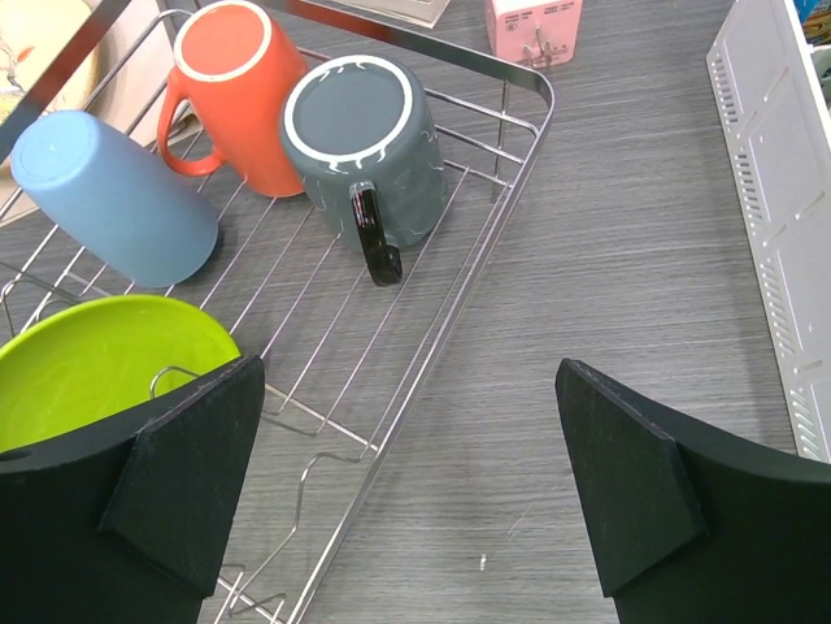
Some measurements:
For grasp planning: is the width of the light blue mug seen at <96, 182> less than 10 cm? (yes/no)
Yes.

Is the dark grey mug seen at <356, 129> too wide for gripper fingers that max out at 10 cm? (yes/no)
No.

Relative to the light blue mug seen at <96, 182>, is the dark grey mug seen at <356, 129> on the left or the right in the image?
Right.

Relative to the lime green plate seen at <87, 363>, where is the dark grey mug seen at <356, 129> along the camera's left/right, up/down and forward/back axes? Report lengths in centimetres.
Right: 13.0 cm, up: 12.1 cm, forward: 1.9 cm.

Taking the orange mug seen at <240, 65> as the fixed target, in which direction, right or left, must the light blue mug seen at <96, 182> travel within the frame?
Right.

